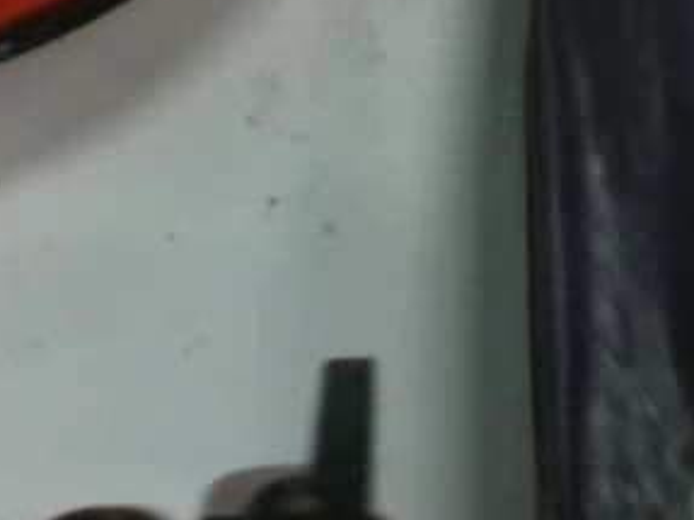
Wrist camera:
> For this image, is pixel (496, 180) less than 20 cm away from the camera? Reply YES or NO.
NO
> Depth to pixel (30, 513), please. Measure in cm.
25.0 cm
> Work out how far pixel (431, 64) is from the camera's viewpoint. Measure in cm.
25.4 cm
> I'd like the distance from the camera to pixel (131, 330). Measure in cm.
25.3 cm
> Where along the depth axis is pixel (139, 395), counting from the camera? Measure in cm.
25.1 cm
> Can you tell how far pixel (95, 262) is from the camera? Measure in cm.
25.6 cm
